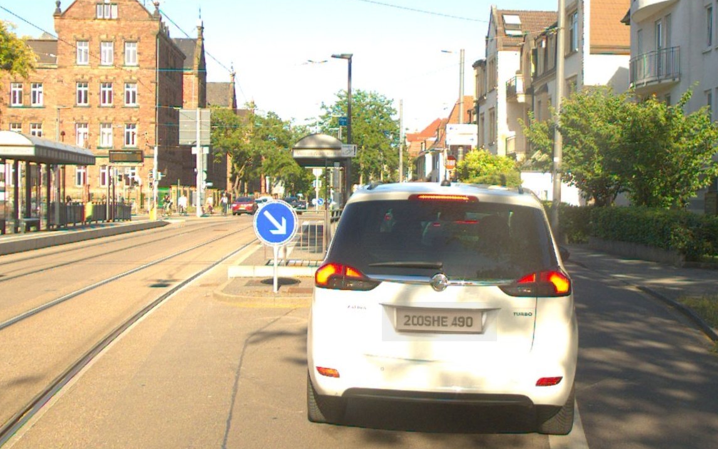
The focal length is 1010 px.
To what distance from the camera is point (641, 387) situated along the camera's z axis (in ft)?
28.5

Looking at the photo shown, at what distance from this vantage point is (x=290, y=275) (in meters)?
17.8

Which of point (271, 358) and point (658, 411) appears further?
point (271, 358)

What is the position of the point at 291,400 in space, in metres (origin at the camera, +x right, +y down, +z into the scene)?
(-0.51, 1.27, 7.73)

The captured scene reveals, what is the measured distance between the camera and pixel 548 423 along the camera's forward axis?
645 centimetres

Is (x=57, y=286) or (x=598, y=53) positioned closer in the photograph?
(x=57, y=286)

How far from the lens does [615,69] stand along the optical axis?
49335 mm

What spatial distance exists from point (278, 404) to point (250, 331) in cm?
415

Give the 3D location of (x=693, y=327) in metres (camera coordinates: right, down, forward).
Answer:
(4.31, 1.27, 12.90)

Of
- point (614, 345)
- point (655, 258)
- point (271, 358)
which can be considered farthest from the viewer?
point (655, 258)

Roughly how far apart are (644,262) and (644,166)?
4493 mm

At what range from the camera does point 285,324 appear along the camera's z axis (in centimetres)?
1236

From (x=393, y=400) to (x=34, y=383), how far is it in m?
3.76

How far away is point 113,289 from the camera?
56.8 feet

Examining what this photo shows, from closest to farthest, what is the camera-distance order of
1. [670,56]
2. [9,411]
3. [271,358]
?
[9,411] < [271,358] < [670,56]

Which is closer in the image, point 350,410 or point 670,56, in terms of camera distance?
point 350,410

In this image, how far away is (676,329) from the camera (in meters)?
12.7

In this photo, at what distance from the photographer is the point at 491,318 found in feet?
20.2

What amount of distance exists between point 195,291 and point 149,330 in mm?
4742

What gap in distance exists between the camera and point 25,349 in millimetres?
10356

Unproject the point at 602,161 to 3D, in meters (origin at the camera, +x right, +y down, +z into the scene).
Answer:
(8.37, -2.05, 34.38)

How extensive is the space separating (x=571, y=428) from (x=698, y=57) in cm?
3000

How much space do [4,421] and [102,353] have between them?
9.93ft
